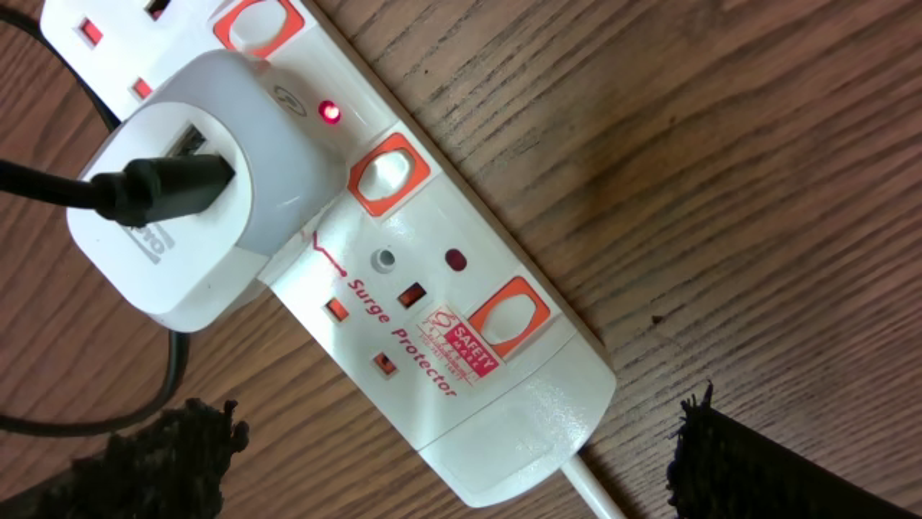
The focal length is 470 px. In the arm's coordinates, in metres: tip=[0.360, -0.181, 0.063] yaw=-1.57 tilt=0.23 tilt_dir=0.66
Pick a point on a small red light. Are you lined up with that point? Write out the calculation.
Small red light: at (332, 114)
Spot straight below the gripper: (479, 337)
Gap right in the picture ≈ -0.043 m
Gap up in the picture ≈ 0.063 m
Picture right, in the arm's axes = (cos(yaw), sin(yaw)) = (cos(-1.57), sin(-1.57)) = (0.001, -1.000)
Picture up, in the arm's axes = (-sin(yaw), cos(yaw)) = (1.000, 0.001)
Move = gap right · picture right + gap up · picture up = -0.043 · (0.001, -1.000) + 0.063 · (1.000, 0.001) = (0.063, 0.043) m
Goal = tip + move = (0.360, -0.181) + (0.063, 0.043) = (0.423, -0.138) m
Length of the move = √(0.063² + 0.043²) = 0.076 m
Lined up (within 0.02 m)? 0.076 ≥ 0.02, so no
